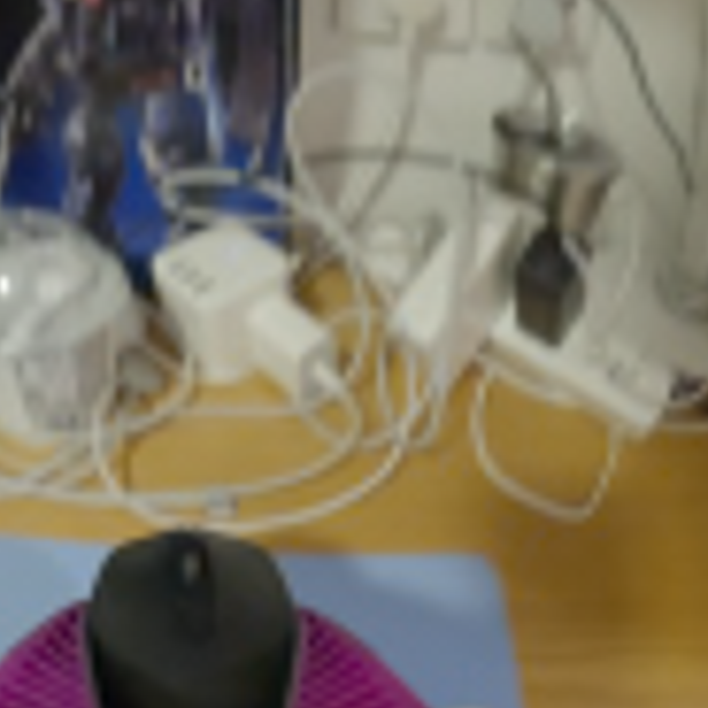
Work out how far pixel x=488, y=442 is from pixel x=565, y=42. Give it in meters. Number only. 0.273
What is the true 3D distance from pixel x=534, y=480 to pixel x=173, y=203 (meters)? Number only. 0.262
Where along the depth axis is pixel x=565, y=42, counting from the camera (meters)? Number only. 0.415
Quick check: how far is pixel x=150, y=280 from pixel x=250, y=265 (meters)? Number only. 0.084
